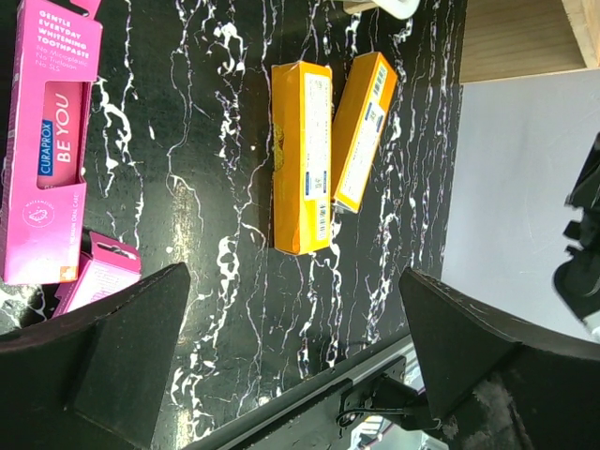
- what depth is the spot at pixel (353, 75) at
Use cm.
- 44.2 cm
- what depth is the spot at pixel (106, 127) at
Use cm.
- 25.7 cm
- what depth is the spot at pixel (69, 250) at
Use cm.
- 22.2 cm
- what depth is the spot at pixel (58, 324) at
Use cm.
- 8.3 cm
